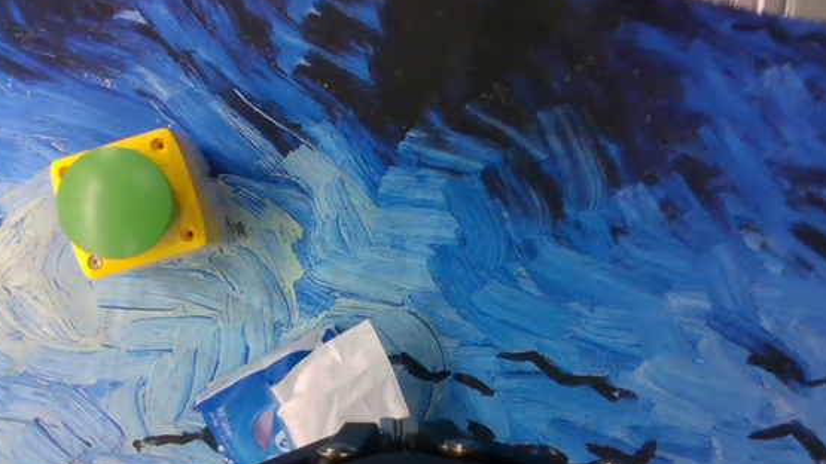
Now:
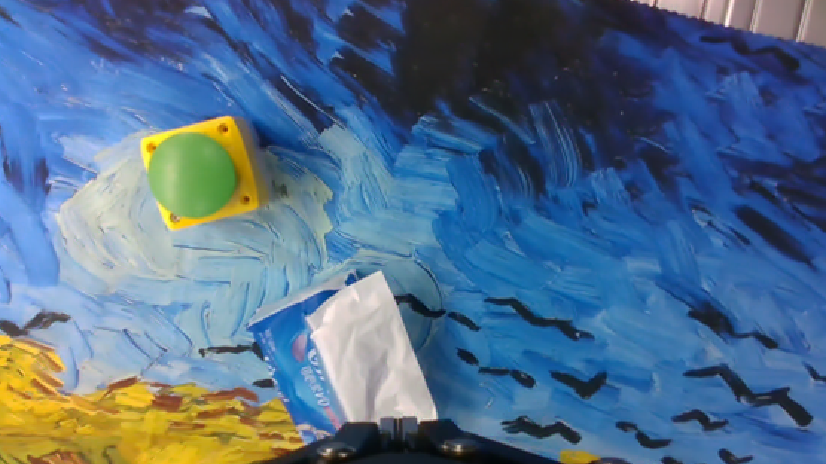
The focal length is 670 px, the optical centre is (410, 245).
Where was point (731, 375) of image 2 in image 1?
[806, 434]
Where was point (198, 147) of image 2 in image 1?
[124, 167]
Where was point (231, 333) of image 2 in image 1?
[175, 418]
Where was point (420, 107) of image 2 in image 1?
[406, 120]
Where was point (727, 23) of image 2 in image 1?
[760, 7]
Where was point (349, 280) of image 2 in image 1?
[326, 337]
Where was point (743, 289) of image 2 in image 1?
[811, 325]
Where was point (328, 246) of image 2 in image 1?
[298, 296]
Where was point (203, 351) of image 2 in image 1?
[138, 443]
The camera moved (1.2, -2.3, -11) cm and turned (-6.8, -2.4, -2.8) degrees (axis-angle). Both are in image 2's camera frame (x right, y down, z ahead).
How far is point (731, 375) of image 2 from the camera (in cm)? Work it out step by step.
In image 1: (806, 434)
Lens distortion: small
Corrected for the turn = (806, 434) rotated by (6.8, 2.4, 2.8) degrees = (825, 374)
Disparity in x = 825 - 731 = 94 px
Pixels from centre = 825 - 410 = 415 px
Depth = (focal length * move right - pixels from centre * move ahead) / disparity = (670 * 1.2 - 415 * (-11)) / 94 = (804 - (-4565)) / 94 = 5369 / 94 = 57.1 cm
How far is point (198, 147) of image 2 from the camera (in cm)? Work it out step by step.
In image 1: (124, 167)
Lens distortion: small
Corrected for the turn = (124, 167) rotated by (6.8, 2.4, 2.8) degrees = (157, 74)
Disparity in y = 74 - 147 = -73 px
Pixels from centre = 74 - 245 = -171 px
Depth = (focal length * move down - pixels from centre * move ahead) / disparity = (670 * (-2.3) - (-171) * (-11)) / (-73) = (-1541 - 1881) / (-73) = -3422 / (-73) = 46.9 cm
